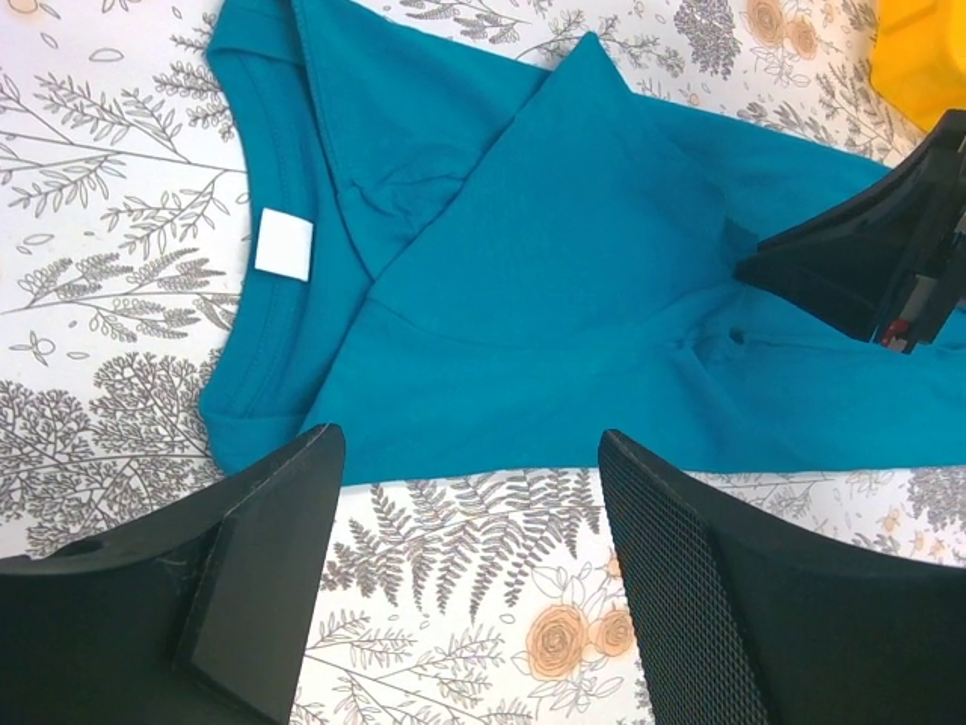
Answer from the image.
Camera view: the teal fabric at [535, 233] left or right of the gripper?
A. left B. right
B
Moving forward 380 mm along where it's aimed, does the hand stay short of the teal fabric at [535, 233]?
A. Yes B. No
B
